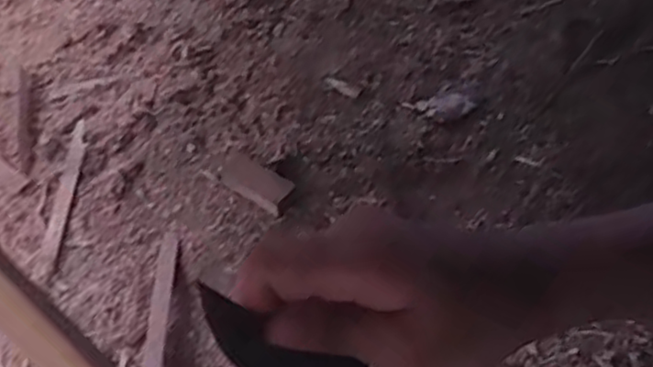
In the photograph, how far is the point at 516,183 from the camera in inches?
38.66

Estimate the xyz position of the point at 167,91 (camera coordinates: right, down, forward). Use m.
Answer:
(-0.257, -0.149, 1.148)

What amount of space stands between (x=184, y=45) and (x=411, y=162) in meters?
0.467

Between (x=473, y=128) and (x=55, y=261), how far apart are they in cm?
61.5

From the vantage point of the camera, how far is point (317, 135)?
1045mm

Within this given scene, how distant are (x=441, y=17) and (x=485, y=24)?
0.073 m

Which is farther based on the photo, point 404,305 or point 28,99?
point 28,99

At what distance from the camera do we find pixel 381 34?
3.939 ft

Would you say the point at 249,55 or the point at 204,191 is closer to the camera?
the point at 204,191

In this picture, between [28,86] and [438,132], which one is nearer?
[438,132]

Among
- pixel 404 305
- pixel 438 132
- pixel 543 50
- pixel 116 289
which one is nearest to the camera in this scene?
pixel 404 305

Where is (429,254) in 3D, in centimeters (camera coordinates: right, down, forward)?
(3.9, 2.7, 26.8)

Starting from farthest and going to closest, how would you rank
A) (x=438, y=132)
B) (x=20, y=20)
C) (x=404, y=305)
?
(x=20, y=20) → (x=438, y=132) → (x=404, y=305)

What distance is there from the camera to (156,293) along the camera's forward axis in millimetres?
908

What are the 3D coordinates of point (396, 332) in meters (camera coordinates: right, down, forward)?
(0.026, 0.055, 0.264)

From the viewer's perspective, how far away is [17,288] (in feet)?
0.698

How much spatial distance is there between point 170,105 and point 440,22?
18.44 inches

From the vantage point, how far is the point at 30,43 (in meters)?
1.295

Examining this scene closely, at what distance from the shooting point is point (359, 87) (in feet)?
3.703

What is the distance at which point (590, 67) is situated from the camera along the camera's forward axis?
1.108 m

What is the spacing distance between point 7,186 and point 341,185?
491mm

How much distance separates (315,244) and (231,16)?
105.5cm

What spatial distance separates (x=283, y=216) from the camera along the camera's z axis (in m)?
0.966
